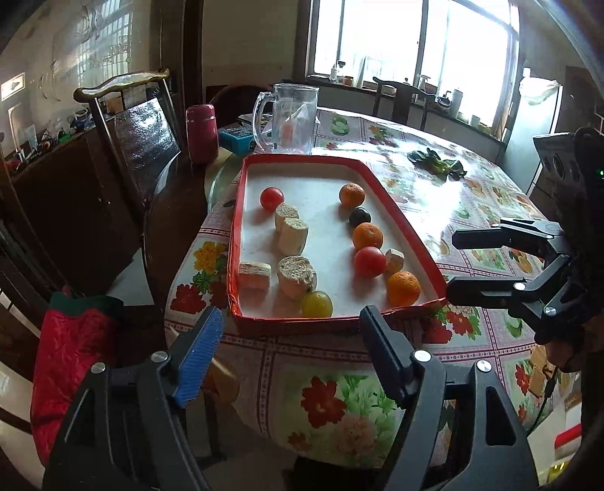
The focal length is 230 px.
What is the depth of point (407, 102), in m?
1.24
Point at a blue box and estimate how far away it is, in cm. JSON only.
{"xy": [238, 138], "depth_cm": 42.8}
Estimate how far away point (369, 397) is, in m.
0.15
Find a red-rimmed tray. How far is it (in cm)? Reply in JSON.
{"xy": [311, 181], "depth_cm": 36.6}
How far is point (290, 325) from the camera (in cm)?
16.5
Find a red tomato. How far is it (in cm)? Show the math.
Pixel: (370, 260)
Endpoints: (369, 246), (369, 277)
Size in the image = 277 - 246 = 31 px
True size ≈ 3.0 cm
Distance from the camera = focal length · true size / size in the image = 230 · 3.0 / 31 = 22.3 cm
